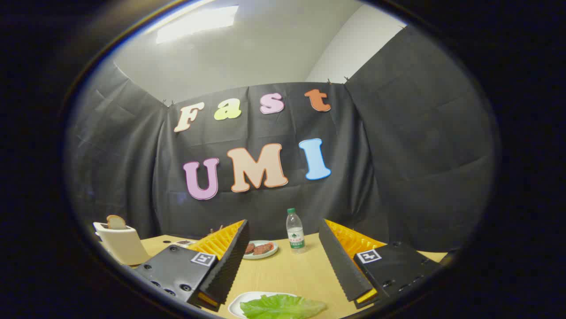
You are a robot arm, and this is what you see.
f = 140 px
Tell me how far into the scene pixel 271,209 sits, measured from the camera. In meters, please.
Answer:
0.866
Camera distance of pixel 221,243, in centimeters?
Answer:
9.1
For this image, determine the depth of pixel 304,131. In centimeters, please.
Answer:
104.8
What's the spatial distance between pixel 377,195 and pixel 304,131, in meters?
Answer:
0.725
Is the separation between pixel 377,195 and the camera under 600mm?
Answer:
no
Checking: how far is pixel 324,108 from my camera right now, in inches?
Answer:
43.8
